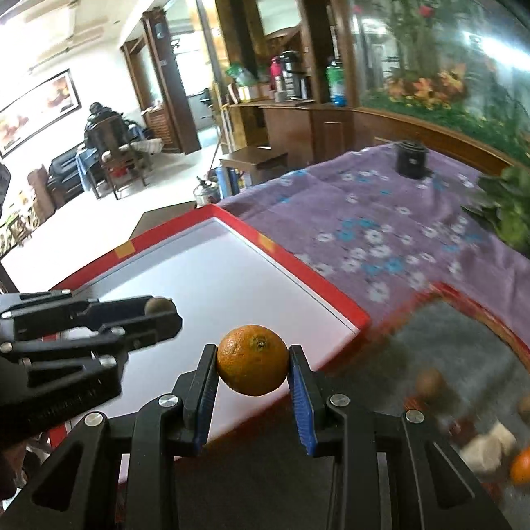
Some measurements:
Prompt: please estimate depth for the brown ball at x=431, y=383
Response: Approx. 131 mm.

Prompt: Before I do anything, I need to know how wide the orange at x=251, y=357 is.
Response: Approx. 32 mm.

